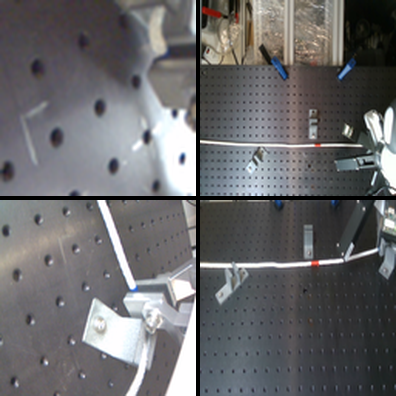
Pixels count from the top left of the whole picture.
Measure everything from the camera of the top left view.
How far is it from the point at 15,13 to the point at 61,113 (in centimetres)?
3.8

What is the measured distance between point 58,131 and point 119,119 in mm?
32

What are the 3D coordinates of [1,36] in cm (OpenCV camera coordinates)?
(-3.8, -1.8, 11.3)

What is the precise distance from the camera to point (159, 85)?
132 millimetres

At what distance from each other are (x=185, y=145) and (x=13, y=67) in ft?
0.375

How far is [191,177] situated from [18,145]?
11.8 centimetres

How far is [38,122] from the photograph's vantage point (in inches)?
4.93

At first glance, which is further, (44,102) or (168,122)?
(168,122)

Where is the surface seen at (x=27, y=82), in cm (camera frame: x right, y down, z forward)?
(-2.9, -0.5, 12.1)

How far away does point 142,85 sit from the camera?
0.158 metres

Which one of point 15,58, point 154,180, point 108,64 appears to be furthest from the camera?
point 154,180

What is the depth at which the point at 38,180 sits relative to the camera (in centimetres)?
12.7

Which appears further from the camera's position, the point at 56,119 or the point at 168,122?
the point at 168,122

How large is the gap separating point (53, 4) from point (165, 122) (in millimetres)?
83

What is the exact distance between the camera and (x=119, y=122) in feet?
0.493

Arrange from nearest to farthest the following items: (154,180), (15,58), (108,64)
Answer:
1. (15,58)
2. (108,64)
3. (154,180)

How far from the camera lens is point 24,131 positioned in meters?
0.121

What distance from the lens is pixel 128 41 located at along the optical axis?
15.1cm

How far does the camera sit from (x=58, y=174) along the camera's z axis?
13.2cm

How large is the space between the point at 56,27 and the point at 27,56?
1.6cm

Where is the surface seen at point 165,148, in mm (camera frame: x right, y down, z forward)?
(39, 22, 171)

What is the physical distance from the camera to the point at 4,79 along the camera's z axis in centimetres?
11.5

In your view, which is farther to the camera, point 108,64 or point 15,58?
point 108,64
